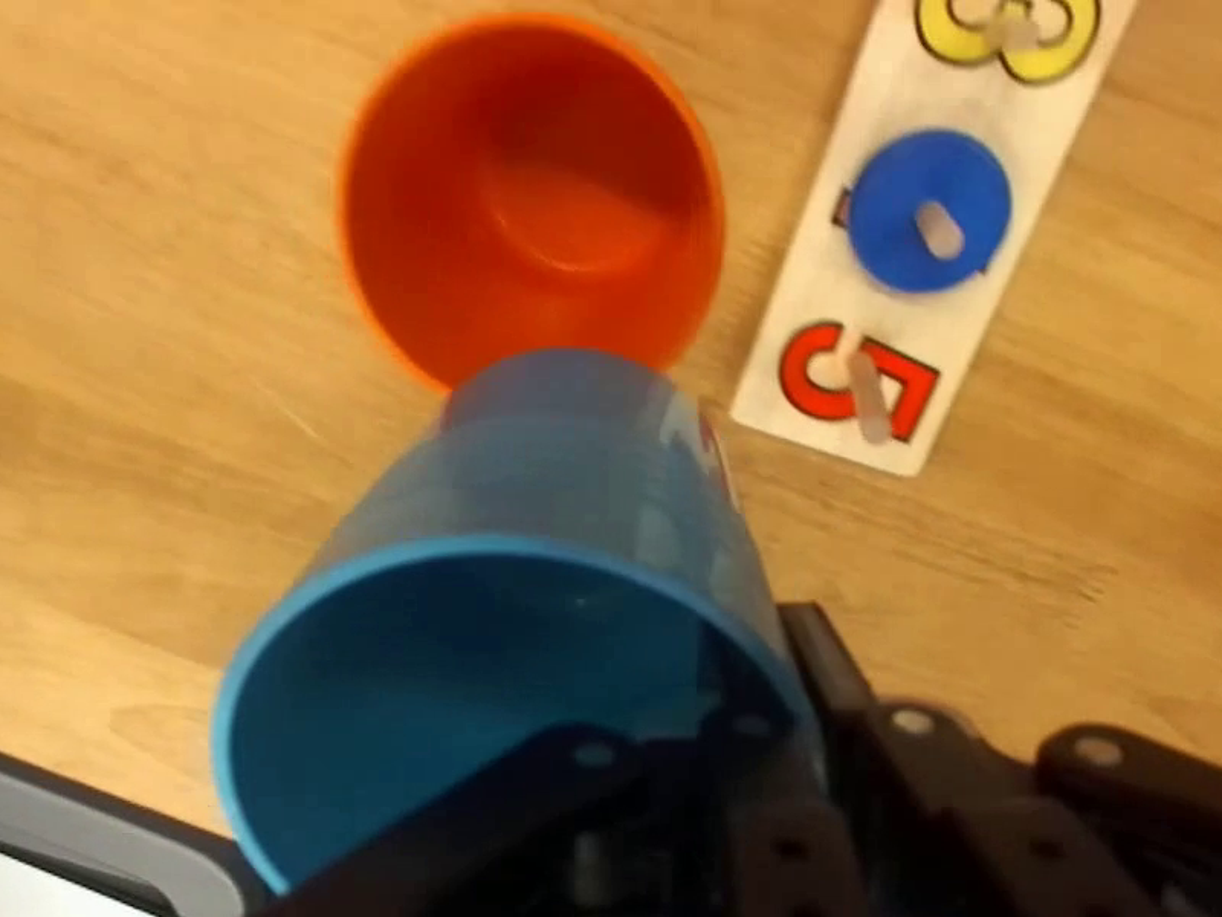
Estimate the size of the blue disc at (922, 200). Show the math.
Actual span: about 3.7 cm
Edge pixels: (890, 143), (966, 277)
Span in pixels = sqrt((966 - 890)^2 + (277 - 143)^2) = 154 px
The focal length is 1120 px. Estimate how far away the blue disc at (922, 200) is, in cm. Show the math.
Depth = focal length * actual span / span in pixels = 1120 * 3.7 / 154 = 26.9 cm
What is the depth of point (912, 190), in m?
0.269
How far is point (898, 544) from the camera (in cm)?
32.9
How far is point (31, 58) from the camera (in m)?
0.306
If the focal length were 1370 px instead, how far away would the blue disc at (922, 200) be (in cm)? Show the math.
Depth = focal length * actual span / span in pixels = 1370 * 3.7 / 154 = 32.9 cm
